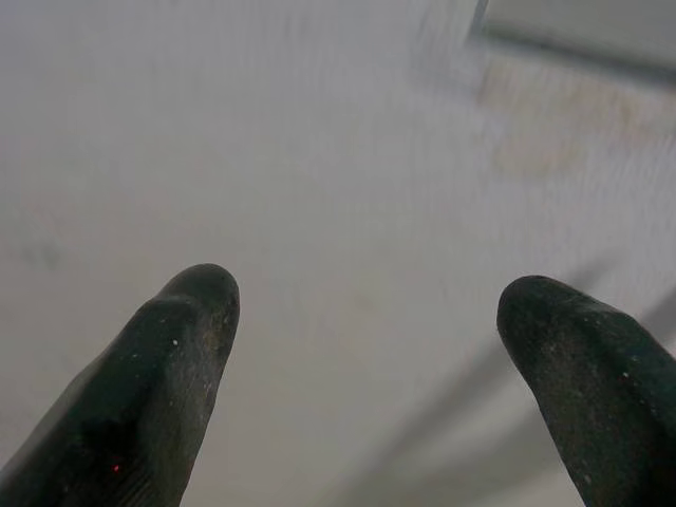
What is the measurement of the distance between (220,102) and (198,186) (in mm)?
43

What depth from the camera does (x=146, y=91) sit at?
0.572 ft

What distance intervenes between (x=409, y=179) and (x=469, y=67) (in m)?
0.050

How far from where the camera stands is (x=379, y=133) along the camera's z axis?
175 mm

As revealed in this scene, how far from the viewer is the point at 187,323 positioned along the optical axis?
72mm

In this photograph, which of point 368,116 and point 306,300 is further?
point 306,300

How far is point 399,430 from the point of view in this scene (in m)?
0.301

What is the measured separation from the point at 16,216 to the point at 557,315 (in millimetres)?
255

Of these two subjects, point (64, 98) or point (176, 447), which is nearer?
point (176, 447)

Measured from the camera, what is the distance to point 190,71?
0.552ft

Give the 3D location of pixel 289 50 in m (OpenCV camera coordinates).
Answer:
(-0.020, -0.076, 0.160)

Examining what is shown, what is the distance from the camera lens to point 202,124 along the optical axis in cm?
18.1

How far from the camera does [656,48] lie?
14.5cm

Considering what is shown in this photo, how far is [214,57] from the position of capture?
0.164 metres

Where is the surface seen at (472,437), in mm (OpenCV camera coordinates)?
(91, 130, 297)

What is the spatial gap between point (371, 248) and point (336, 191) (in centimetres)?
3.5

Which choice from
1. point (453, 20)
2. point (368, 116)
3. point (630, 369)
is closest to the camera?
point (630, 369)

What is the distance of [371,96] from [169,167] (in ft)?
0.320

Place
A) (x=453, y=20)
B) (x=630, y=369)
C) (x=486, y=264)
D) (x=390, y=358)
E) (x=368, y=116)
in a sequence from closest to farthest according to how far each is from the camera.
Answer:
(x=630, y=369) < (x=453, y=20) < (x=368, y=116) < (x=486, y=264) < (x=390, y=358)

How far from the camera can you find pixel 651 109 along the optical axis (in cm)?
15.7

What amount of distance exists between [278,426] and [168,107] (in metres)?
0.233

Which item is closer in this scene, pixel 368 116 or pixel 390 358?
pixel 368 116

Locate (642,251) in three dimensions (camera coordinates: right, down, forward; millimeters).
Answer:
(137, 0, 193)
